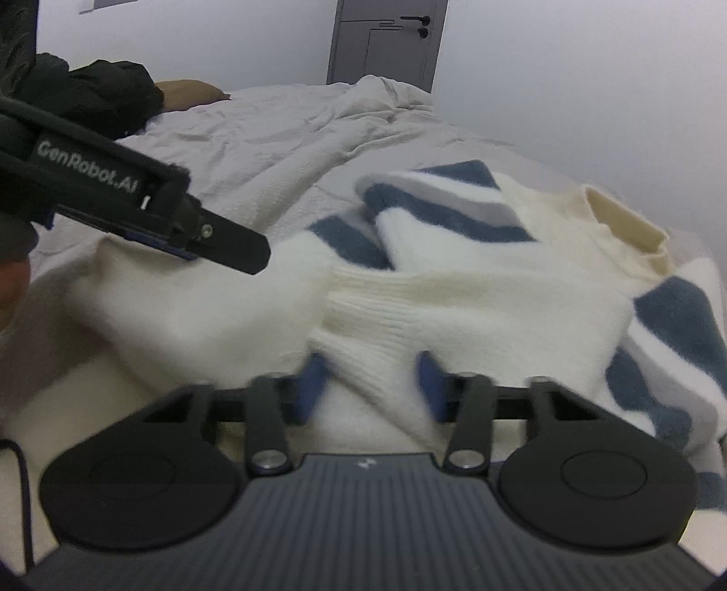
Of the spot at column 270, row 37 and the brown pillow near column 186, row 91, the one with the larger depth is the spot at column 270, row 37.
The spot at column 527, row 179 is at a depth of 0.537 meters.
Between the sweater near column 454, row 291 and the grey door near column 386, row 41, the object deeper in the scene is the grey door.
The additional distance from the camera to the spot at column 353, row 49, beyond the spot at column 623, row 408, is 1.483 meters.
